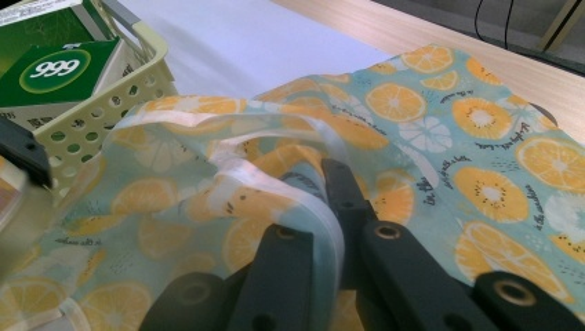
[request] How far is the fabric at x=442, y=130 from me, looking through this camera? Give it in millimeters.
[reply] 249
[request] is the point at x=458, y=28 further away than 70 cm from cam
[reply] yes
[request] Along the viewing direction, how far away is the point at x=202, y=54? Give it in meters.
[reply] 0.355
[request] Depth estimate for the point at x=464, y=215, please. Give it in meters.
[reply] 0.205
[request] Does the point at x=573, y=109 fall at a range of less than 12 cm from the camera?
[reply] no
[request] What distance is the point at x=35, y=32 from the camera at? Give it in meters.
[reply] 0.269
